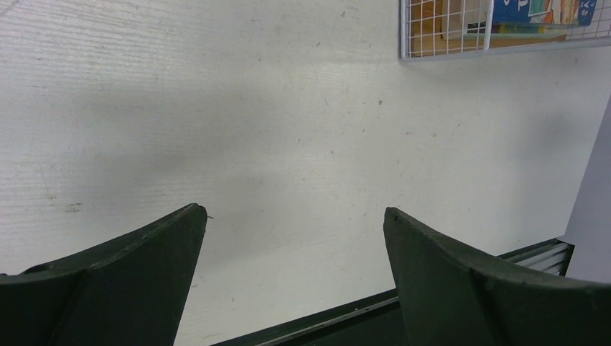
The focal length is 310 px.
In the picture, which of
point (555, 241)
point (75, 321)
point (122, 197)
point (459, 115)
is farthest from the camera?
point (555, 241)

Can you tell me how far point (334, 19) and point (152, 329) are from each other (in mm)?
244

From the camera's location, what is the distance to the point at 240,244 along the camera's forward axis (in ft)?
0.859

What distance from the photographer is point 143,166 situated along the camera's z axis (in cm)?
20.9

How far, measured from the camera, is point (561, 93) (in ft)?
1.558

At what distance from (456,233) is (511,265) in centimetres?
38.8

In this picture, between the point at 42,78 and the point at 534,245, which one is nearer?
the point at 42,78

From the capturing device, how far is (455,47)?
30.6cm

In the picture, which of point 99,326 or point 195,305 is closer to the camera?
point 99,326

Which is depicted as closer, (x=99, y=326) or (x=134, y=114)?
(x=99, y=326)

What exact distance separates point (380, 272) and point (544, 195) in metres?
0.385

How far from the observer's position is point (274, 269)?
0.942 feet

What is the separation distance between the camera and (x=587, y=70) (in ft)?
1.628

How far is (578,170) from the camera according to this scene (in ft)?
1.933

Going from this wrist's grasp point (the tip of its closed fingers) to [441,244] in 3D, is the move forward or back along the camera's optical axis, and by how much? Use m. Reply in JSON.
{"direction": "back", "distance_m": 0.054}

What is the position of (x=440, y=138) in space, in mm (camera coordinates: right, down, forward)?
(157, -44, 357)

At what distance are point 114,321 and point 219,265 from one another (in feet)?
0.597

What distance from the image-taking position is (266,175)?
0.257 metres

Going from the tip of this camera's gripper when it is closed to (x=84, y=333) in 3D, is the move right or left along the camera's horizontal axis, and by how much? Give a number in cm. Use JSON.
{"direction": "left", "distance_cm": 4.4}

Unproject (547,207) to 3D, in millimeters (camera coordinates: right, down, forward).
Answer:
(444, 55, 562)

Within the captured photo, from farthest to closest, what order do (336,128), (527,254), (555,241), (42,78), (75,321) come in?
1. (555,241)
2. (527,254)
3. (336,128)
4. (42,78)
5. (75,321)

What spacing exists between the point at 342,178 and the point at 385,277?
15.3cm

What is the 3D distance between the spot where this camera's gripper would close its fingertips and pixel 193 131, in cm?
11.2

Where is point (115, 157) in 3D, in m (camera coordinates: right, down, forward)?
(-0.121, -0.013, 0.199)

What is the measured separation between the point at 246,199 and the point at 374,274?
193 mm

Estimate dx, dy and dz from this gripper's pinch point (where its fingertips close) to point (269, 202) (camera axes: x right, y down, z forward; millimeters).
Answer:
(-24, 5, 116)

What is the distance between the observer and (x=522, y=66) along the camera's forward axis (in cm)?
40.3
